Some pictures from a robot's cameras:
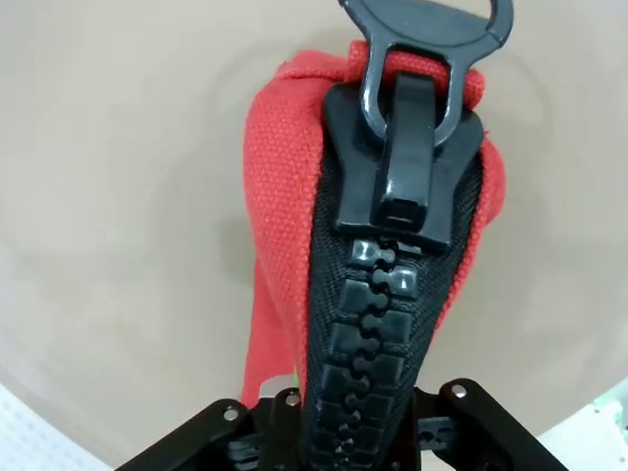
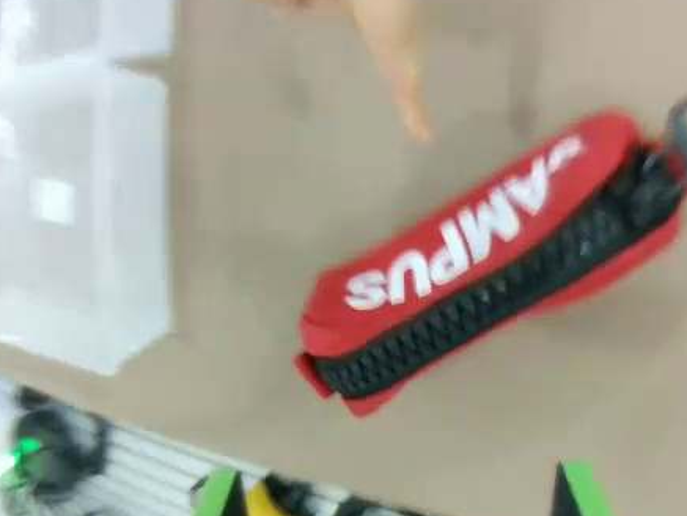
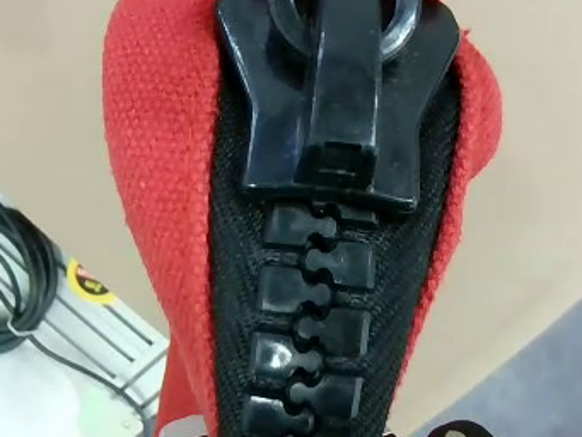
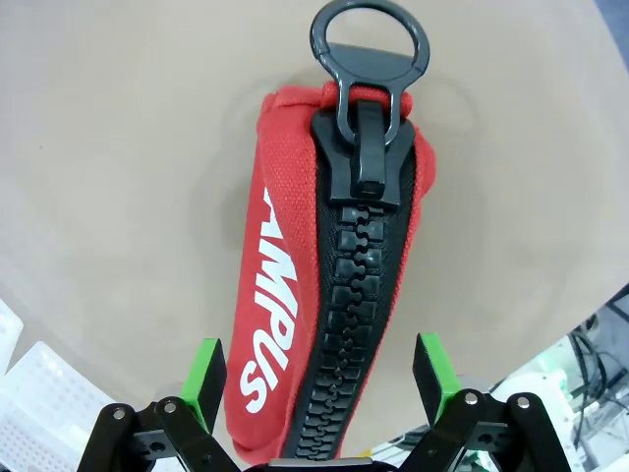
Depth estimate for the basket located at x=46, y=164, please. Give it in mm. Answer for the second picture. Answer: Around 470 millimetres
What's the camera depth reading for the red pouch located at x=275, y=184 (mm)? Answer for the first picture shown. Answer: Around 76 millimetres
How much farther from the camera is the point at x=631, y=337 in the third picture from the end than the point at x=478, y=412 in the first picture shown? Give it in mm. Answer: 206 millimetres
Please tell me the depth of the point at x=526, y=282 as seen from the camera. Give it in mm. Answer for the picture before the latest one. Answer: Around 454 millimetres
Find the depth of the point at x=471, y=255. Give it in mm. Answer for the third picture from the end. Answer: Around 288 millimetres
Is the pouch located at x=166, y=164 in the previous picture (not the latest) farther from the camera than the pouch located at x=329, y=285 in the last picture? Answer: No
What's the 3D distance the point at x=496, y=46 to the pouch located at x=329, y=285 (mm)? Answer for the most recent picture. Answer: Around 159 millimetres
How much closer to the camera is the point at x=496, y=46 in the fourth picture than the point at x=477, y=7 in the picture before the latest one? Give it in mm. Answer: 225 millimetres
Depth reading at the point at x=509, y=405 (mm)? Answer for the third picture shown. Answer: Around 1655 millimetres
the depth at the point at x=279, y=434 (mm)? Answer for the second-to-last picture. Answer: Around 74 millimetres
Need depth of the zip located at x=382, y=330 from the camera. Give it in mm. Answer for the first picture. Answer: Around 70 millimetres
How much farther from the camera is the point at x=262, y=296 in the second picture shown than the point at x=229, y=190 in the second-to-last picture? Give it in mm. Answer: 323 millimetres
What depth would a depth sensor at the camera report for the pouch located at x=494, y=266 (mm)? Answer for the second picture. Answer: Around 230 millimetres
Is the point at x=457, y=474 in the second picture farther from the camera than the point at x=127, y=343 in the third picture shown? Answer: No
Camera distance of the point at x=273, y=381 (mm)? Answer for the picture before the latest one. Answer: Around 72 millimetres
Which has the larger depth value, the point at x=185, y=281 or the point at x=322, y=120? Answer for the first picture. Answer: The point at x=185, y=281
